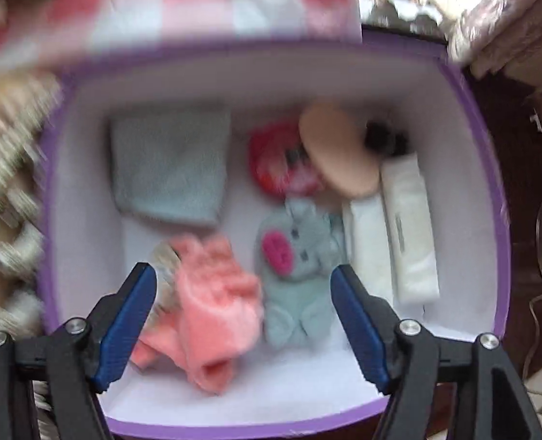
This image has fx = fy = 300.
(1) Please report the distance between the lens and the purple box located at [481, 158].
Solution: 18.7 centimetres
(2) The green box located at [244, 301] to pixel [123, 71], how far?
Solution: I'd need a view that shows the green box, and this one doesn't.
